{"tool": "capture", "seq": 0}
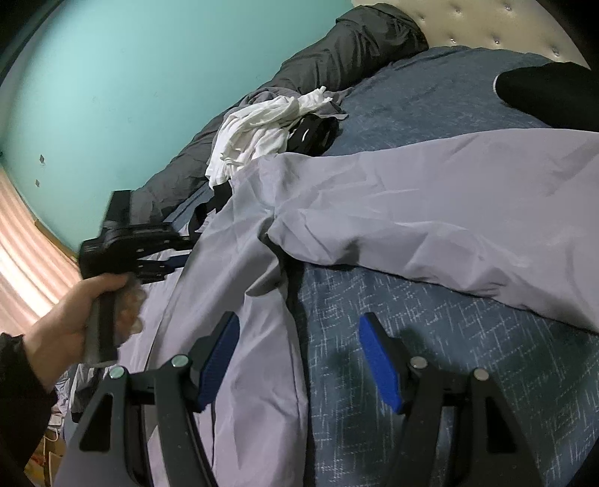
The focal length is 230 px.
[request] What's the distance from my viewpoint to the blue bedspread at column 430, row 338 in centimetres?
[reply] Close to 11.6cm.
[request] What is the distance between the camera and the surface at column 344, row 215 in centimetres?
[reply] Close to 18.0cm.
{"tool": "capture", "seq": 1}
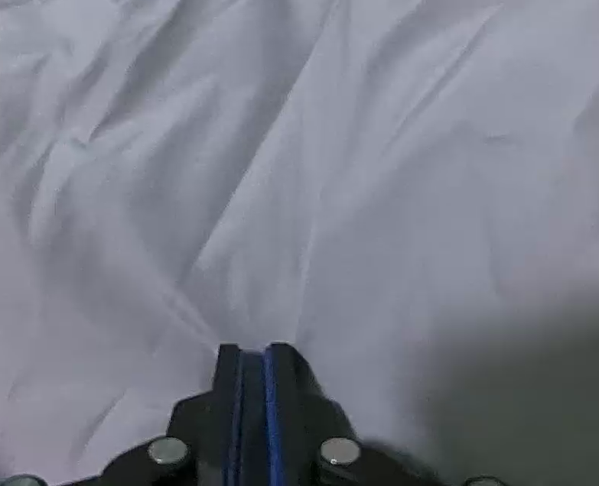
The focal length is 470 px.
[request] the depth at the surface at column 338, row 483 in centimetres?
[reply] Close to 7.2cm.
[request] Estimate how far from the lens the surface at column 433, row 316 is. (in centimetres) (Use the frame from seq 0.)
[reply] The depth is 12.4cm.
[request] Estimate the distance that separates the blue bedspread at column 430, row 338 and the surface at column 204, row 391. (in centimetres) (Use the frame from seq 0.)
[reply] Straight line: 12.4cm.
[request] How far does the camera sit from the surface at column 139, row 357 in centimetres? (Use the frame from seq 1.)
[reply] It's about 11.2cm away.
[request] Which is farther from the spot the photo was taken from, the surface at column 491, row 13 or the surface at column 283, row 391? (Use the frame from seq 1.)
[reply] The surface at column 491, row 13 is the more distant one.
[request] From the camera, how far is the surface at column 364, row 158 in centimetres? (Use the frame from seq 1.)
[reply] Roughly 11.5cm from the viewpoint.
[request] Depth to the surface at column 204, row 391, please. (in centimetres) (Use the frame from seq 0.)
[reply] Estimated at 6.7cm.
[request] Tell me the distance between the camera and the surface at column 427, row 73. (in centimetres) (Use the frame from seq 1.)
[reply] Maybe 11.8cm.
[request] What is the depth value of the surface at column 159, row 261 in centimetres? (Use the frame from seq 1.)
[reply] Depth: 11.7cm.
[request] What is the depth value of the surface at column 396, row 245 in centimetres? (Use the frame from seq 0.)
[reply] I'd say 14.3cm.
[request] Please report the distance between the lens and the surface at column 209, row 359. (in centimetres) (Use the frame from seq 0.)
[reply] It's about 7.8cm away.
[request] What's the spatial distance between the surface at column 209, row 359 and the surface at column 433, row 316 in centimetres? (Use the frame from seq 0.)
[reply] Straight line: 12.8cm.
